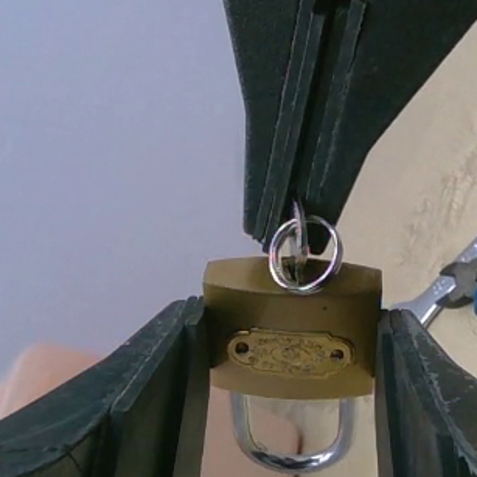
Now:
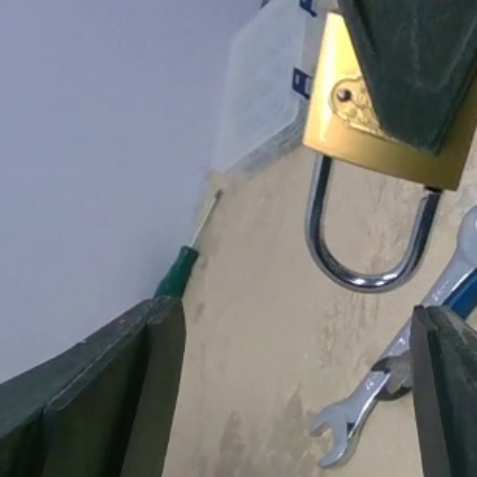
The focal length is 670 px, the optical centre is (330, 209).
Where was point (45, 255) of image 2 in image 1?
[170, 124]
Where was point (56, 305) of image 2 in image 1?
[177, 173]
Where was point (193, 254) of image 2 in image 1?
hidden
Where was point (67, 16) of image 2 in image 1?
out of view
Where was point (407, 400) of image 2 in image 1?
[471, 310]
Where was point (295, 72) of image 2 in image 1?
out of view
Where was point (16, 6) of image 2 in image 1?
out of view
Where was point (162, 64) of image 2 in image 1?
out of view
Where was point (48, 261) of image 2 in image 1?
[172, 131]
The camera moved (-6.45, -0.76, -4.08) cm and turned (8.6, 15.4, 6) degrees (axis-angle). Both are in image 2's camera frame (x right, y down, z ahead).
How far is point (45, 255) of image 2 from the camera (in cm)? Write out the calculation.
In image 1: (170, 124)
Lens distortion: small
With the camera's turn undone = (170, 124) rotated by (-8.6, -15.4, -6) degrees = (-41, 251)
Disparity in x = -41 − 45 = -86 px
Pixels from centre = -41 − 330 = -371 px
Depth = (focal length × move right − pixels from centre × move ahead) / disparity = (670 × (-6.45) − (-371) × (-4.08)) / (-86) = (-4321.5 − 1513.68) / (-86) = -5835.18 / (-86) = 67.9 cm
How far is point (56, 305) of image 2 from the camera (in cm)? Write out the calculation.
In image 1: (177, 173)
Lens distortion: small
With the camera's turn undone = (177, 173) rotated by (-8.6, -15.4, -6) degrees = (-29, 304)
Disparity in x = -29 − 56 = -85 px
Pixels from centre = -29 − 330 = -359 px
Depth = (focal length × move right − pixels from centre × move ahead) / disparity = (670 × (-6.45) − (-359) × (-4.08)) / (-85) = (-4321.5 − 1464.72) / (-85) = -5786.22 / (-85) = 68.1 cm
